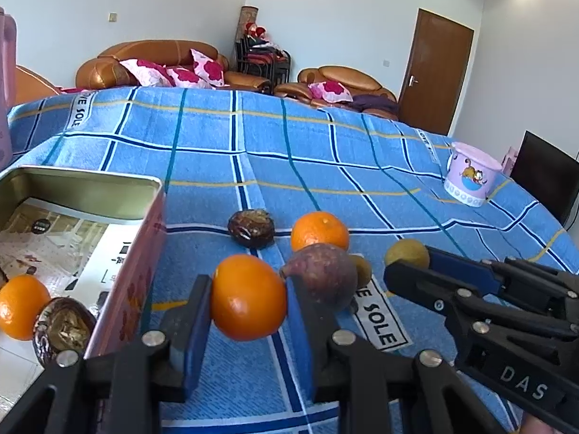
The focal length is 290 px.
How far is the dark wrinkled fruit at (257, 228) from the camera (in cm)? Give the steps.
True size ~ 3.6 cm
Opposite edges: (228, 230), (274, 227)
Apparent size = sqrt((274 - 228)**2 + (230 - 227)**2) = 46 px
Distance from the camera = focal length * true size / apparent size = 290 * 3.6 / 46 = 22.7 cm
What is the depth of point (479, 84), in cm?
272.4
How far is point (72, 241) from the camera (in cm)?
19.7
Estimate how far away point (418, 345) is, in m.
0.161
